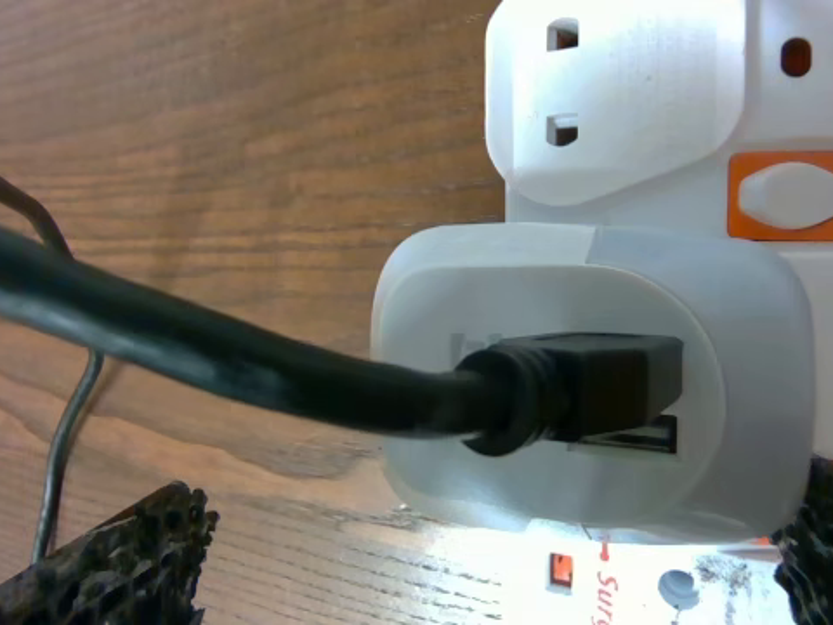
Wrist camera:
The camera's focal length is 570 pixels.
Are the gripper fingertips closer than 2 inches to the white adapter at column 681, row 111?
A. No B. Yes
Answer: A. No
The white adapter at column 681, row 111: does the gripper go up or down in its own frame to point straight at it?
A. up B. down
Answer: A. up
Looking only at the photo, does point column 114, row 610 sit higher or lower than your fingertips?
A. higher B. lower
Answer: B. lower
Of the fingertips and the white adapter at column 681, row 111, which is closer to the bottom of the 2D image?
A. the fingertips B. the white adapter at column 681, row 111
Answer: A. the fingertips
